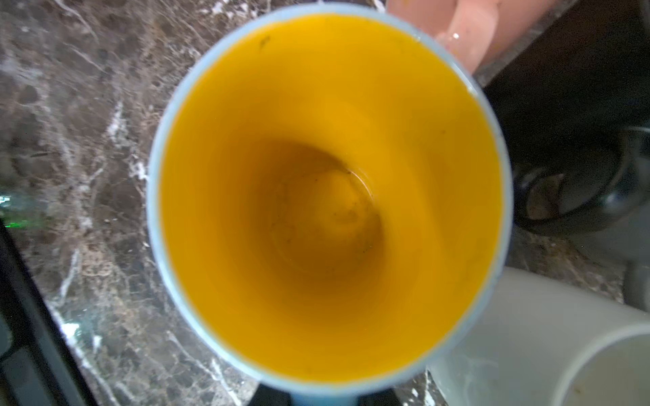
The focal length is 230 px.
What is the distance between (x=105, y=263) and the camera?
171 mm

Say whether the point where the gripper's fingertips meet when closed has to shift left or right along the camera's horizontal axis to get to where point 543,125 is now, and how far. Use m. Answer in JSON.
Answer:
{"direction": "right", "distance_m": 0.119}

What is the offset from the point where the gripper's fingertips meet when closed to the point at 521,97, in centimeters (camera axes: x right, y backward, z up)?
(11.3, -3.5, 10.5)

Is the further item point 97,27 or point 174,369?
point 97,27

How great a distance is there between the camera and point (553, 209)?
0.547ft

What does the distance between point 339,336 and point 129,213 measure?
0.188m

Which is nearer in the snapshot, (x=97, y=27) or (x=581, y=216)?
(x=581, y=216)

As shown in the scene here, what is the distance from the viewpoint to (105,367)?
16.4 centimetres

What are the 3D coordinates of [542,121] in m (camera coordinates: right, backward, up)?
(0.118, -0.123, 0.040)

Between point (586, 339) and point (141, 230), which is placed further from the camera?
point (141, 230)

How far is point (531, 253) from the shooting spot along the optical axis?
0.538 feet

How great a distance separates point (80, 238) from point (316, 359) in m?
0.216

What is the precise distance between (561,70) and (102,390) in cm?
33.3

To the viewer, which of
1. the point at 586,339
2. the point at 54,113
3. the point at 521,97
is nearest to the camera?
the point at 586,339

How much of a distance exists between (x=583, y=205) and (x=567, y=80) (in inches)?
2.16

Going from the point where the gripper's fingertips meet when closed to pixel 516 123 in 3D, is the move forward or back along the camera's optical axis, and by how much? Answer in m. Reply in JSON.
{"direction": "forward", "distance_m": 0.042}

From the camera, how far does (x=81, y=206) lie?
0.578 feet

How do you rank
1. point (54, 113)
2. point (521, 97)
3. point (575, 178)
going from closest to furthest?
point (521, 97), point (575, 178), point (54, 113)

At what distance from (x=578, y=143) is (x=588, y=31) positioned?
48mm

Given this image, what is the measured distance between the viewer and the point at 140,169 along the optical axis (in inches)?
7.01

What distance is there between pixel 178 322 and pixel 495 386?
0.192 meters

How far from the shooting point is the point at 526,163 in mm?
146

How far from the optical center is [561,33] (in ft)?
0.354

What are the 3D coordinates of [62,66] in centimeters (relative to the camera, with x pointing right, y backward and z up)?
(-21.8, -18.9, 10.4)

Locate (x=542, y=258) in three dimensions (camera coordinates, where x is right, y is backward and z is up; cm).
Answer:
(15.7, -16.3, -3.9)

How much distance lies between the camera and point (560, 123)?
0.115 metres

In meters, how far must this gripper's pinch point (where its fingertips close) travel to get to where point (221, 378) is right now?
0.119
